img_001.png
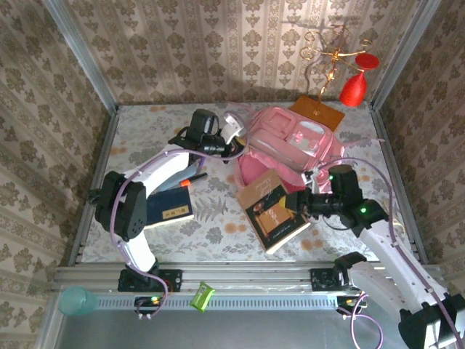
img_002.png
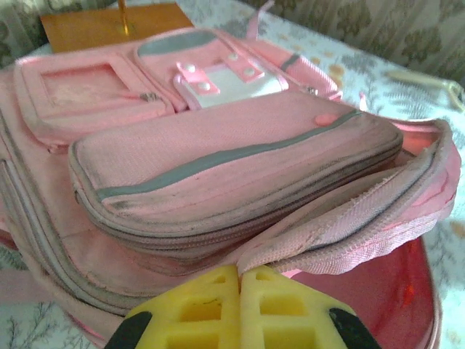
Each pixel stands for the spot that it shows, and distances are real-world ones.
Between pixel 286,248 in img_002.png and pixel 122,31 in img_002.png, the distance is 17.8 in.
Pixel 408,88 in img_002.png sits 19.4 in from the camera.
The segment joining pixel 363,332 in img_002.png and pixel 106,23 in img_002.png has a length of 19.9 in.
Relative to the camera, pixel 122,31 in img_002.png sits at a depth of 16.7 in.
